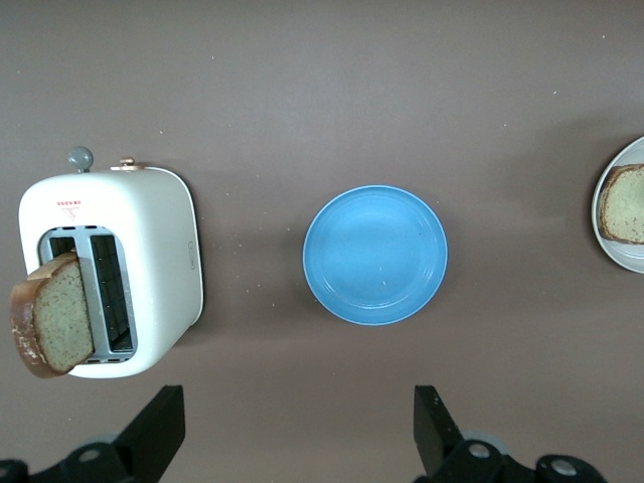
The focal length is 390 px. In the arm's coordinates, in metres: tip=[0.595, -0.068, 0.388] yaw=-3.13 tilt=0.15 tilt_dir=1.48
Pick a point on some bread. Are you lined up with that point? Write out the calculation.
Bread: pixel (50, 317)
Spot straight below the gripper: (321, 225)
Offset right in the picture: about -0.249 m
Offset up in the picture: about -0.045 m
Picture right, in the arm's axes = (cos(yaw), sin(yaw)) = (cos(-3.13), sin(-3.13)) = (-1.000, -0.012)
Picture up, in the arm's axes = (-sin(yaw), cos(yaw)) = (0.012, -1.000)
Move = offset right * picture right + offset up * picture up = -0.249 * (-1.000, -0.012) + (-0.045) * (0.012, -1.000) = (0.248, 0.048) m
Target = tip + move = (0.595, -0.068) + (0.248, 0.048) = (0.843, -0.020) m
Length of the move = sqrt(0.248^2 + 0.048^2) = 0.253 m
Lined up (within 0.02 m)? 0.253 >= 0.02, so no
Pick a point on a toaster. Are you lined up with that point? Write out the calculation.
Toaster: pixel (126, 218)
Spot straight below the gripper: (321, 225)
Offset right in the picture: about -0.192 m
Offset up in the picture: about 0.037 m
Picture right, in the arm's axes = (cos(yaw), sin(yaw)) = (cos(-3.13), sin(-3.13)) = (-1.000, -0.012)
Picture up, in the arm's axes = (-sin(yaw), cos(yaw)) = (0.012, -1.000)
Move = offset right * picture right + offset up * picture up = -0.192 * (-1.000, -0.012) + 0.037 * (0.012, -1.000) = (0.192, -0.035) m
Target = tip + move = (0.595, -0.068) + (0.192, -0.035) = (0.787, -0.103) m
Length of the move = sqrt(0.192^2 + (-0.035)^2) = 0.195 m
Lined up (within 0.02 m)? 0.195 >= 0.02, so no
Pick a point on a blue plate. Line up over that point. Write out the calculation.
Blue plate: pixel (374, 259)
Spot straight below the gripper: (321, 225)
Offset right in the picture: about 0.074 m
Offset up in the picture: about -0.051 m
Picture right, in the arm's axes = (cos(yaw), sin(yaw)) = (cos(-3.13), sin(-3.13)) = (-1.000, -0.012)
Picture up, in the arm's axes = (-sin(yaw), cos(yaw)) = (0.012, -1.000)
Move = offset right * picture right + offset up * picture up = 0.074 * (-1.000, -0.012) + (-0.051) * (0.012, -1.000) = (-0.075, 0.050) m
Target = tip + move = (0.595, -0.068) + (-0.075, 0.050) = (0.520, -0.018) m
Length of the move = sqrt((-0.075)^2 + 0.050^2) = 0.090 m
Lined up before the move (within 0.02 m)? 0.090 >= 0.02, so no
